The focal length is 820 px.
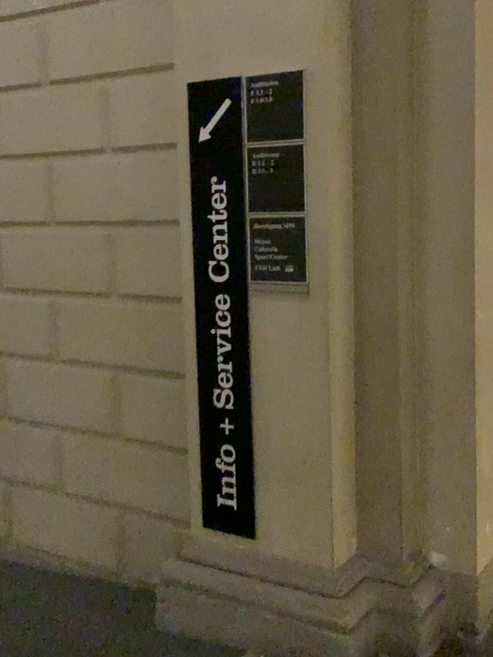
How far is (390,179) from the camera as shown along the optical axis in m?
2.56

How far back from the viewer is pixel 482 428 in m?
2.64

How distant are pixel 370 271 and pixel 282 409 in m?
0.52

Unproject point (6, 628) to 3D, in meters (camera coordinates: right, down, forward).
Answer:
(-0.86, 1.06, 3.00)

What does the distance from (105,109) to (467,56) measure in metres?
1.33

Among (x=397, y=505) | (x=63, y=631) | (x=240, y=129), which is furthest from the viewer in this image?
(x=63, y=631)

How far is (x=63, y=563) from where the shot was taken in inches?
137

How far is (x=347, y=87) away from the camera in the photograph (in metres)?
2.47

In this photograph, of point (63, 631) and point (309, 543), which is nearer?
point (309, 543)

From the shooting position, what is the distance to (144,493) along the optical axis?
3.17m

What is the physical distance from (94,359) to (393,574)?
53.5 inches

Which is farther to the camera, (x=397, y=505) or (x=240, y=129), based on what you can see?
(x=397, y=505)

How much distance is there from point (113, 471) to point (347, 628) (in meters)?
1.12

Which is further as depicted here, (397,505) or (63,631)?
(63,631)

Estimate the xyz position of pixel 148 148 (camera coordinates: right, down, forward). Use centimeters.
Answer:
(-36, -66, 293)

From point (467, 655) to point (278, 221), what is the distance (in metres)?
1.46

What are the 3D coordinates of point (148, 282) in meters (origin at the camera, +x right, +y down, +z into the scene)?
(-0.37, -0.17, 3.02)

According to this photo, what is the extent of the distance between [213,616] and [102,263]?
132 centimetres

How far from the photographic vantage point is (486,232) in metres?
2.55

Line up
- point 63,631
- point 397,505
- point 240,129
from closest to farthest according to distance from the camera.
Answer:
1. point 240,129
2. point 397,505
3. point 63,631

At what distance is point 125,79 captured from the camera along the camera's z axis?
294cm

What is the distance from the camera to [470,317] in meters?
2.57

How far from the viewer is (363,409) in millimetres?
2670
